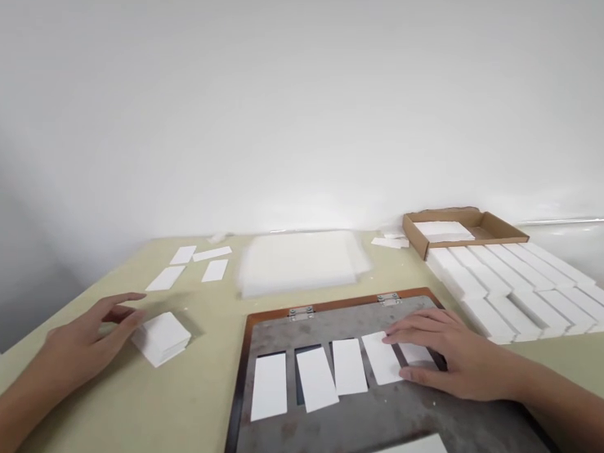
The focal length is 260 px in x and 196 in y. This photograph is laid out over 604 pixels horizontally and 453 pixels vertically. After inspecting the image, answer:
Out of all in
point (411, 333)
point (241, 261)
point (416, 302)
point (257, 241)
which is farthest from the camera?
point (257, 241)

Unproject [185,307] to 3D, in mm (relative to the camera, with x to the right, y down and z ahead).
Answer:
(-187, 177, 511)

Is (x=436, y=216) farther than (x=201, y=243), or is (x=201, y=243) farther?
(x=201, y=243)

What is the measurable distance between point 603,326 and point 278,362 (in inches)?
19.10

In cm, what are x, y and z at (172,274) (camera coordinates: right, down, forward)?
(-25.0, 12.3, 60.5)

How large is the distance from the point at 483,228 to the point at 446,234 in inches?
5.92

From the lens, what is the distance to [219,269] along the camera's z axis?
23.63 inches

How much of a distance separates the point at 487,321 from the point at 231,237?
596 mm

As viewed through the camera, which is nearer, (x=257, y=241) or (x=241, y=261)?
(x=241, y=261)

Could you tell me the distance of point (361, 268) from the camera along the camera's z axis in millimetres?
540

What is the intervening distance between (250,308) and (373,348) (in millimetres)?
216

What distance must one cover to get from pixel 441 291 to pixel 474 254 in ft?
0.43

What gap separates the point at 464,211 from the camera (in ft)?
2.07

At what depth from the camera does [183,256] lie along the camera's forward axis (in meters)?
0.66

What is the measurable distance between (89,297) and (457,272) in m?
0.67

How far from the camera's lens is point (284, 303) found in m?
0.48

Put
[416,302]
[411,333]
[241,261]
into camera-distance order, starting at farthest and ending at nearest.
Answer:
[241,261]
[416,302]
[411,333]

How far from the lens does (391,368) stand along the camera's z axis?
0.33 meters

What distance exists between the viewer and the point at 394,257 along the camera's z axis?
568mm

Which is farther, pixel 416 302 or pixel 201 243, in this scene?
pixel 201 243

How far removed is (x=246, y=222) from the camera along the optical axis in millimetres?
772

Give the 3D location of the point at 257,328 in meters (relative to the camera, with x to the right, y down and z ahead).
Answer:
(-0.059, 0.196, 0.424)

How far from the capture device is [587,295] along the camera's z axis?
0.36 meters
